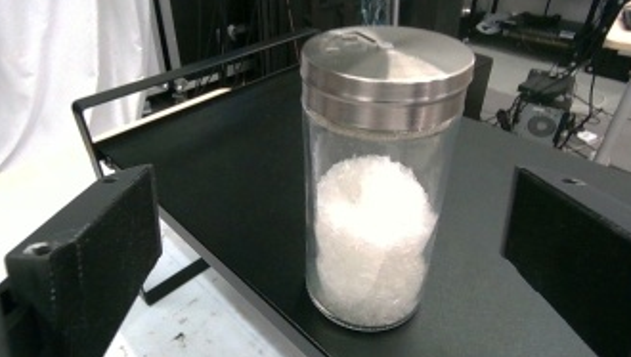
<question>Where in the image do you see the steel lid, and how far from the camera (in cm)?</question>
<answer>(389,56), 11.5 cm</answer>
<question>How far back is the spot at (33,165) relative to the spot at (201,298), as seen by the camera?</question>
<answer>15.9 cm</answer>
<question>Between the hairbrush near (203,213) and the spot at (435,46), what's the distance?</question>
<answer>Not in frame</answer>
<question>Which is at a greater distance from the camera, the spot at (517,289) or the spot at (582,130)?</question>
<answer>The spot at (582,130)</answer>
